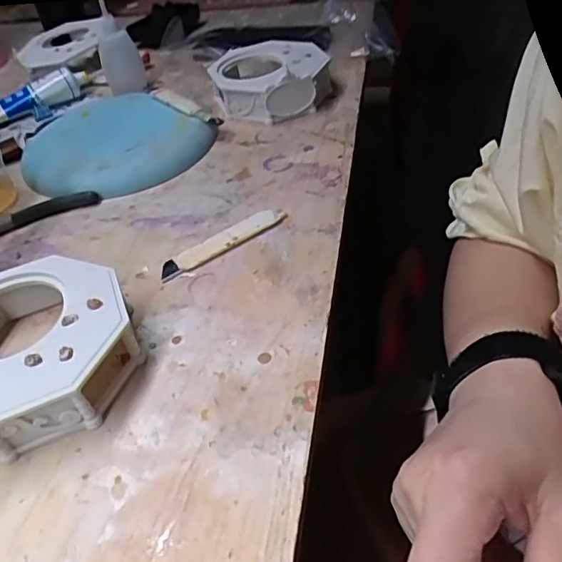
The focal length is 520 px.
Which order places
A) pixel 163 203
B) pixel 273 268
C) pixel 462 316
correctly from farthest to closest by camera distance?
pixel 163 203 > pixel 273 268 > pixel 462 316

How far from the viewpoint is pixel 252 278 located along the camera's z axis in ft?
1.165

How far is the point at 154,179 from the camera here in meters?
0.457

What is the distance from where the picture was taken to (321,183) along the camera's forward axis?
16.95 inches

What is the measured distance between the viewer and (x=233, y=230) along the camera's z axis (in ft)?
1.273

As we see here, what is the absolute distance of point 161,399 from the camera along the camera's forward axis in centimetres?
29.2

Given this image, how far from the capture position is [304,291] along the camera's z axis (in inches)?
13.41

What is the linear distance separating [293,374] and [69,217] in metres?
0.254

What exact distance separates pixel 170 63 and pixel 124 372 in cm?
46.5

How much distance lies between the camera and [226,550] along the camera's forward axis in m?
0.230

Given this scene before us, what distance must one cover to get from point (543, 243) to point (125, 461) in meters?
0.269

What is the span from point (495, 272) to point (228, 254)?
179mm

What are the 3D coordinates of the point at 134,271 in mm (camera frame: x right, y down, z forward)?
(-104, -7, 373)

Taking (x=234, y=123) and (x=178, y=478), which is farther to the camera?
(x=234, y=123)

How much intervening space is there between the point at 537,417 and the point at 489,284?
0.409 feet

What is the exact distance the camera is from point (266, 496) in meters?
0.244

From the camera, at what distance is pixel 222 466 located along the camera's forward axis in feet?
0.848

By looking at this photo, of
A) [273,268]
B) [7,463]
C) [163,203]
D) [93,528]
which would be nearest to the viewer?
[93,528]

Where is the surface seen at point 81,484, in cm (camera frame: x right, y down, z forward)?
(-9.9, 10.1, 26.0)

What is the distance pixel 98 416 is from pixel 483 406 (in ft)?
0.639

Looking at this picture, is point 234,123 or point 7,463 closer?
point 7,463

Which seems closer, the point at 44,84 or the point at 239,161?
the point at 239,161

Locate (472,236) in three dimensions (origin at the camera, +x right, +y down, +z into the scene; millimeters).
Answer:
(134, -31, 366)
